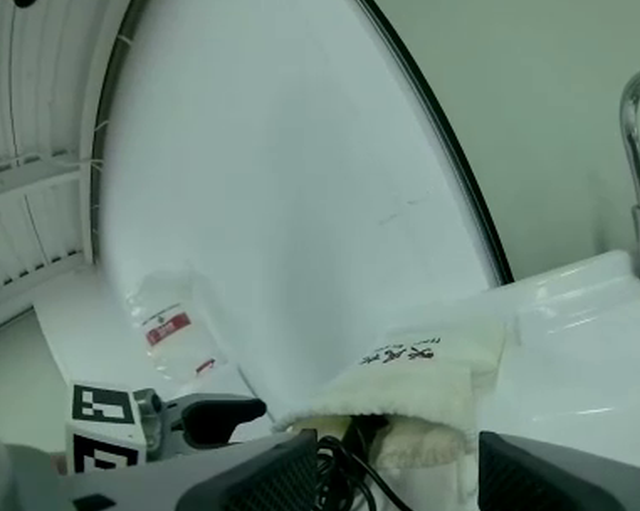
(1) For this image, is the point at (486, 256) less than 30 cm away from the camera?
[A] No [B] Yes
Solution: [A]
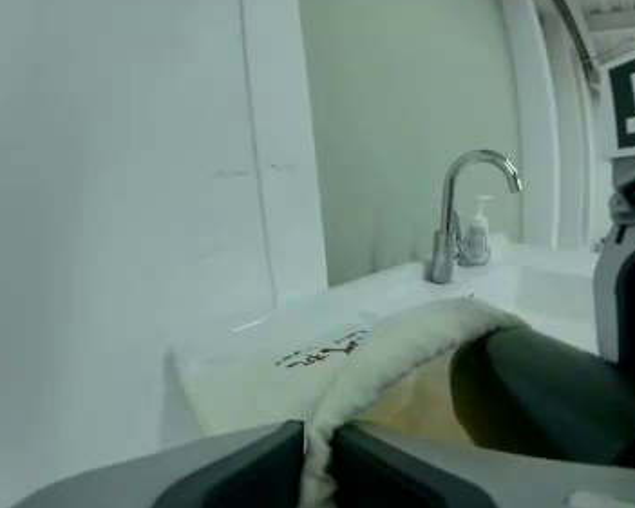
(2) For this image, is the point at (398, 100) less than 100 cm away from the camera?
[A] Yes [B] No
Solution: [A]
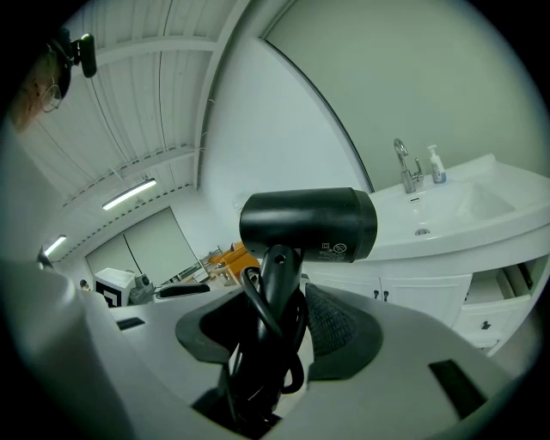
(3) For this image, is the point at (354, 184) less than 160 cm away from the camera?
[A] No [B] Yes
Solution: [B]
